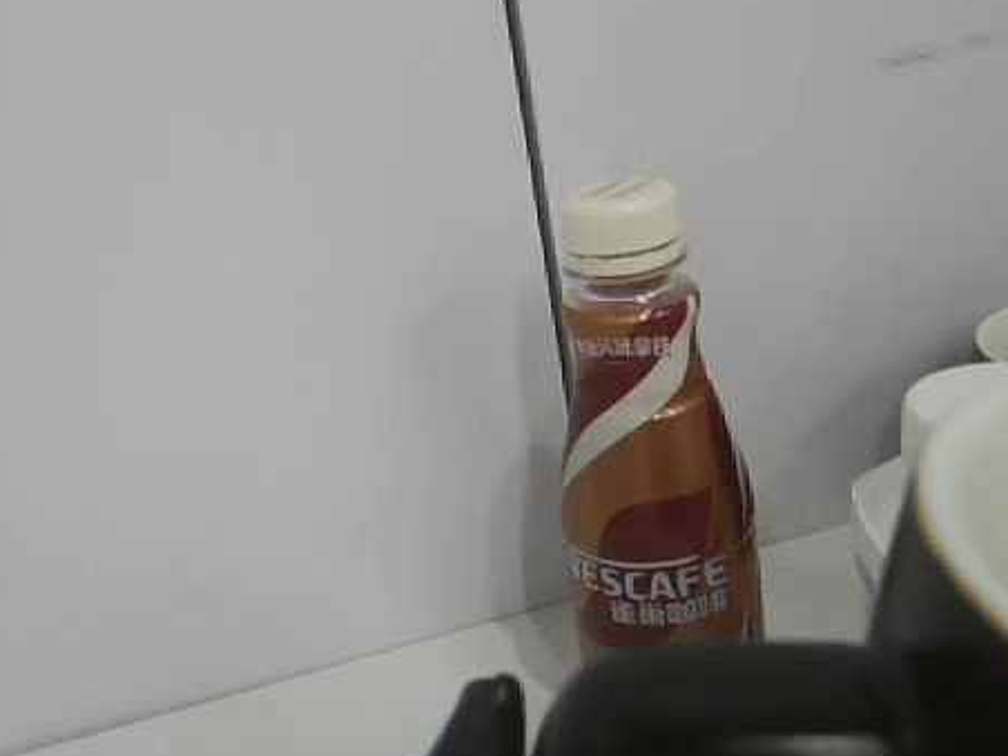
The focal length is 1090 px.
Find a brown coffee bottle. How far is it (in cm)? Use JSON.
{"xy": [647, 447], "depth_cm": 29.5}
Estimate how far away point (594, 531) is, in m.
0.307
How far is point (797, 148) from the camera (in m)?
0.368
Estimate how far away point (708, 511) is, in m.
0.301
